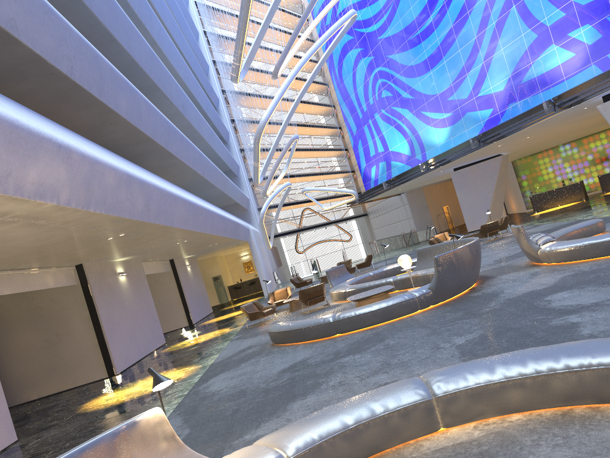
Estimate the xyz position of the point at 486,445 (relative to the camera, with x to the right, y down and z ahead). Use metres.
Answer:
(1.41, 1.53, 4.08)

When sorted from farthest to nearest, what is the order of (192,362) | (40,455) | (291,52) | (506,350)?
(291,52)
(192,362)
(40,455)
(506,350)

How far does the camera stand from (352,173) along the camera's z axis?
198 ft

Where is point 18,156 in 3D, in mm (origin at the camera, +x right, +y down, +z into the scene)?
(-3328, -1049, 6127)

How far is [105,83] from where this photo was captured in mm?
10793

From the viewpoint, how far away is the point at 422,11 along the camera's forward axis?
1129 inches

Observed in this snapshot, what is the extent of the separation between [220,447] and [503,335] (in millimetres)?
3924

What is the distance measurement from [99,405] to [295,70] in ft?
58.2

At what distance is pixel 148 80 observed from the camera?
60.8 ft

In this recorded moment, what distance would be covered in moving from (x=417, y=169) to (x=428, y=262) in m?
17.0

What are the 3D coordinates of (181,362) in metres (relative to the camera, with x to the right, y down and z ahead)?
(-3.30, 3.07, 14.09)

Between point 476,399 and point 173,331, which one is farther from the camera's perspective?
point 173,331

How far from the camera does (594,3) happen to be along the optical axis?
63.6 ft

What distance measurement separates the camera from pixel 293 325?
11357mm

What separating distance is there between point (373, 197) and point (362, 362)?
3276 cm

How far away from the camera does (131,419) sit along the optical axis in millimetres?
4123

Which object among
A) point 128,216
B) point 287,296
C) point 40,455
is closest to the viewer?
point 40,455

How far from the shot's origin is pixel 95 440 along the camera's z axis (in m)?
3.85

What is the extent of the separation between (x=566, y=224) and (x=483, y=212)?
42.8ft

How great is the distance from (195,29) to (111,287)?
27.0 metres

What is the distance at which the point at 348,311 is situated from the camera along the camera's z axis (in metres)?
10.8

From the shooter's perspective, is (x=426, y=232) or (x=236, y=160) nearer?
(x=236, y=160)
